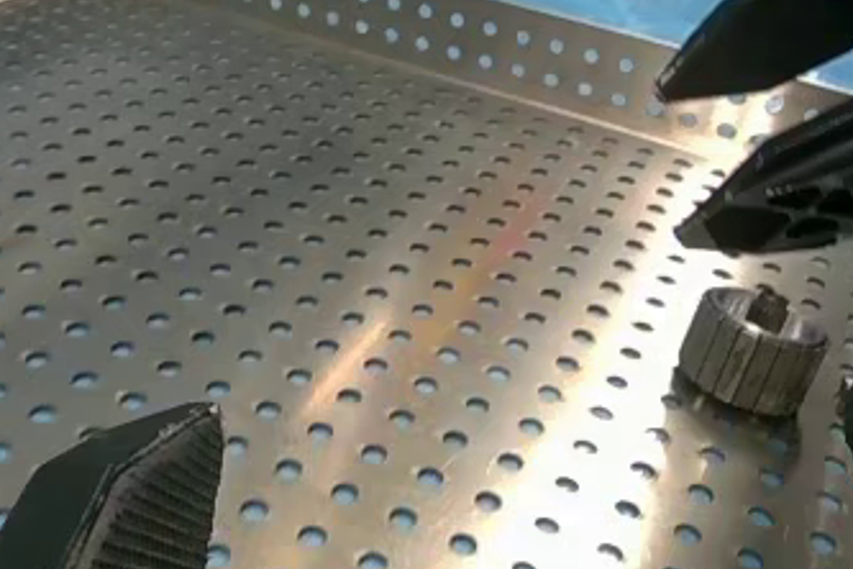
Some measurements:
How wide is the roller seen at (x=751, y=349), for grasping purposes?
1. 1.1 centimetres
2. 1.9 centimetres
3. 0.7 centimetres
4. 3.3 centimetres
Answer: 4.
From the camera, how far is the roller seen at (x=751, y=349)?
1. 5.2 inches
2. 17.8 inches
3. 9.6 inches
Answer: 3.
